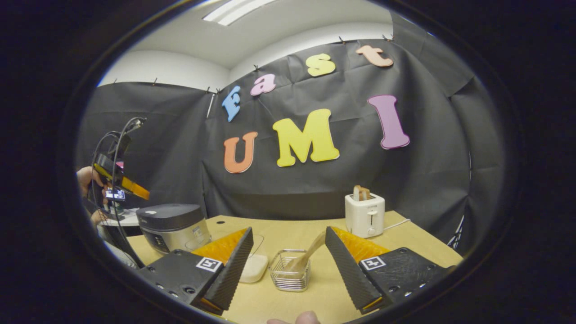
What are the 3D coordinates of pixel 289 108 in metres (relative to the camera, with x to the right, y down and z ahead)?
(0.019, -0.449, 0.795)

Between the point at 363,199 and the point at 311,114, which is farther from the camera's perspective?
the point at 311,114

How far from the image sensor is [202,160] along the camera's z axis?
3.877ft

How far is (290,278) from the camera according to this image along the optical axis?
0.21 metres

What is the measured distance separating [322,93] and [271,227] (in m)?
0.86

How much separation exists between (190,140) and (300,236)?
4.162ft

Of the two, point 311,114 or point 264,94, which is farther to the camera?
point 264,94

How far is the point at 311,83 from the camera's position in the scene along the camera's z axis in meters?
0.73

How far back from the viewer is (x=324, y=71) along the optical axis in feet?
2.25

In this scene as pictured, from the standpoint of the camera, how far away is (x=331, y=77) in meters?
0.66

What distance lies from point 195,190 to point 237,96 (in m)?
1.01

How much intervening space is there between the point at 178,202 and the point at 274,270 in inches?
45.11

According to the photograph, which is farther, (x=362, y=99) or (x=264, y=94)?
(x=264, y=94)

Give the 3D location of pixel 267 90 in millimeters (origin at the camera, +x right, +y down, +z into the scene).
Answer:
(-135, -709, 919)

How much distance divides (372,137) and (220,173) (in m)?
1.02

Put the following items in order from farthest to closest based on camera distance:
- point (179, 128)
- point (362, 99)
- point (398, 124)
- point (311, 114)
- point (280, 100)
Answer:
point (179, 128) > point (280, 100) > point (311, 114) > point (362, 99) > point (398, 124)

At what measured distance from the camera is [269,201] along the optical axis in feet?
2.79

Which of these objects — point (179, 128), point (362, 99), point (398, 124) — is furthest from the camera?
point (179, 128)

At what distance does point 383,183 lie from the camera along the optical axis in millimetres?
572

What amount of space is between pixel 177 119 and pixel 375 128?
1.52 metres

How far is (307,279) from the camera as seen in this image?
236 mm

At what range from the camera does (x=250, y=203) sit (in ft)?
3.03

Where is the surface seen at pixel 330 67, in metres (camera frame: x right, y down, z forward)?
(0.279, -0.774, 0.666)
